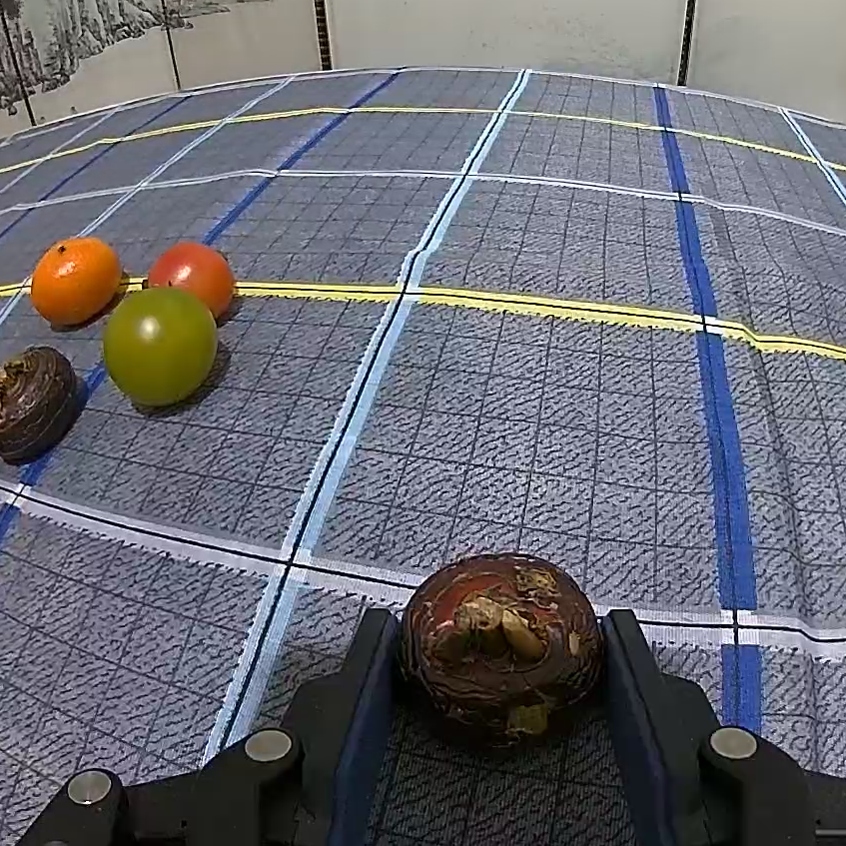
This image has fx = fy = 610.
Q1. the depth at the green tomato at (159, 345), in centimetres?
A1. 15.2

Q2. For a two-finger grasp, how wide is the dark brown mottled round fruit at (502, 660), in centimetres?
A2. 3.6

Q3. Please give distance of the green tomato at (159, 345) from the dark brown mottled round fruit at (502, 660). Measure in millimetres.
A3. 128

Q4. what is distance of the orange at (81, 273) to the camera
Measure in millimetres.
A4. 189

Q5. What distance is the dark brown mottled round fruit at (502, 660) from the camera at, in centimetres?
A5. 10.0

